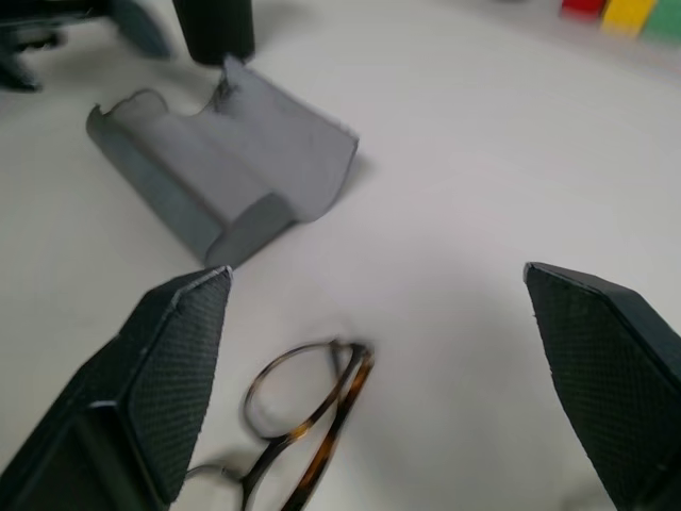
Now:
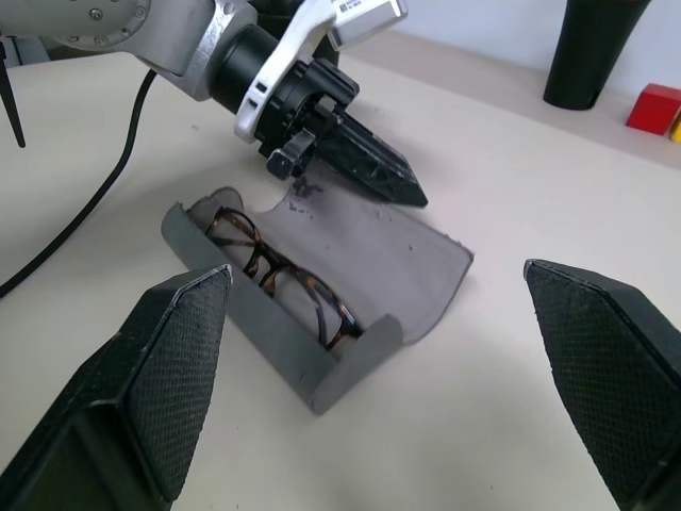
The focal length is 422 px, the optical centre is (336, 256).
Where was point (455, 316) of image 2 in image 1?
[349, 198]
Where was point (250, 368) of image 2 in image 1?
[164, 250]
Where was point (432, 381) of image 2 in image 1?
[319, 251]
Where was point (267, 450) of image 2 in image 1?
hidden
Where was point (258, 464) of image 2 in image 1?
hidden
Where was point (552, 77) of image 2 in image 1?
out of view
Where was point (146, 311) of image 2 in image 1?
on the gripper
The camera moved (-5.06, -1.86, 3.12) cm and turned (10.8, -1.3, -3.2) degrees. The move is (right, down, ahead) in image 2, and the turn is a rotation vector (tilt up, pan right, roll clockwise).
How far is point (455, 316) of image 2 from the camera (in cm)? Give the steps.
Same point in image 1: (349, 198)
Lens distortion: small
Corrected for the turn = (349, 198) rotated by (-10.8, 1.3, 3.2) degrees = (359, 279)
Disparity in x = 359 - 455 = -96 px
Pixels from centre = 359 - 336 = 23 px
Depth = (focal length * move right - pixels from centre * move ahead) / disparity = (422 * (-5.06) - 23 * 3.12) / (-96) = (-2135.32 - 71.76) / (-96) = -2207.08 / (-96) = 23.0 cm
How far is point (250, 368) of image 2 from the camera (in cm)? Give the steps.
Same point in image 1: (164, 250)
Lens distortion: small
Corrected for the turn = (164, 250) rotated by (-10.8, 1.3, 3.2) degrees = (171, 320)
Disparity in x = 171 - 250 = -79 px
Pixels from centre = 171 - 336 = -165 px
Depth = (focal length * move right - pixels from centre * move ahead) / disparity = (422 * (-5.06) - (-165) * 3.12) / (-79) = (-2135.32 - (-514.8)) / (-79) = -1620.52 / (-79) = 20.5 cm
